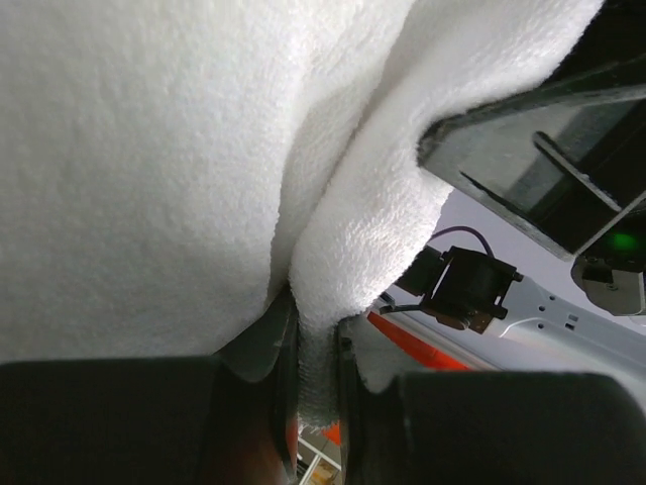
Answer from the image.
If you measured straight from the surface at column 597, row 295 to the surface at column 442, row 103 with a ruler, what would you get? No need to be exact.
The straight-line distance between the surface at column 597, row 295 and the surface at column 442, row 103 is 22 centimetres.

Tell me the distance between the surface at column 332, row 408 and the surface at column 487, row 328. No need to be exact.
Measured point to point, the surface at column 332, row 408 and the surface at column 487, row 328 are 36 centimetres apart.

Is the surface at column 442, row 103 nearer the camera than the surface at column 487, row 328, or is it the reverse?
The nearer to the camera, of the surface at column 442, row 103 and the surface at column 487, row 328, is the surface at column 442, row 103.

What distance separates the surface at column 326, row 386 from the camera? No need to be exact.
The depth of the surface at column 326, row 386 is 12 centimetres.

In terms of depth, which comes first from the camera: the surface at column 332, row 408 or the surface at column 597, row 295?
In the depth comparison of the surface at column 332, row 408 and the surface at column 597, row 295, the closer one is the surface at column 332, row 408.

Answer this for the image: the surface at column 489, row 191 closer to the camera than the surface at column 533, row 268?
yes

